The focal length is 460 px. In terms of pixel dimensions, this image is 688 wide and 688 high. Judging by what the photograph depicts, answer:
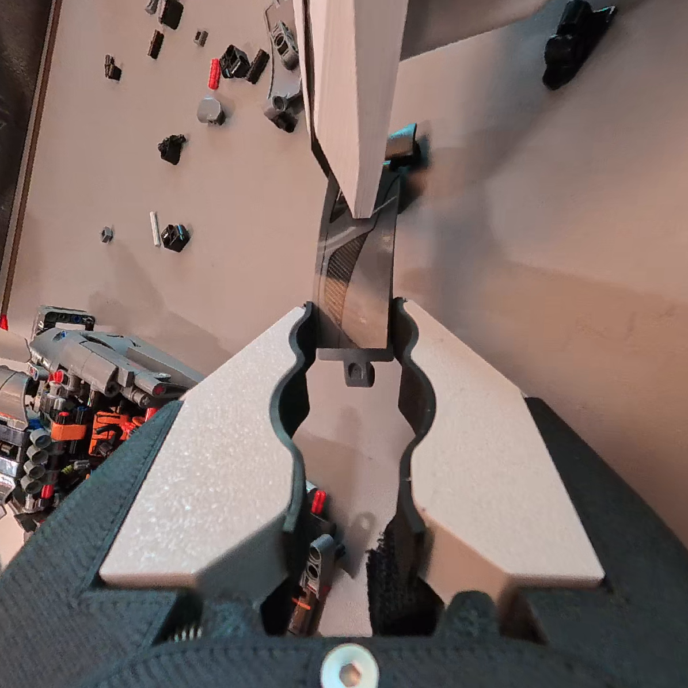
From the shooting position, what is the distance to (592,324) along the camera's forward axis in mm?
130

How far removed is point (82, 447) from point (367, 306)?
194mm

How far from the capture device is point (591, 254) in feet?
0.432

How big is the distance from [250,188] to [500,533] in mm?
210

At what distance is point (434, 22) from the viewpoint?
4.14 inches

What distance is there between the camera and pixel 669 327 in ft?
0.387

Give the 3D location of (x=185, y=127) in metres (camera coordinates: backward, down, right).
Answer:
(-0.279, -0.128, -0.093)

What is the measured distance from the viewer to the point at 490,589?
0.202 feet

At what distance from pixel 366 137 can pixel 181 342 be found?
0.182 metres

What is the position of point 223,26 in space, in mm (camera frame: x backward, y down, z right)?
(-264, -177, -66)

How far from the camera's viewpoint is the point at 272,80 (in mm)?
225

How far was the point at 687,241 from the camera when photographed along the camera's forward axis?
0.385 feet

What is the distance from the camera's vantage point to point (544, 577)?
0.061m

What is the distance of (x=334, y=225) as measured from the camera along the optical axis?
137 millimetres

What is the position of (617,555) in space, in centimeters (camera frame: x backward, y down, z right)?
(-6.3, 3.0, 3.8)
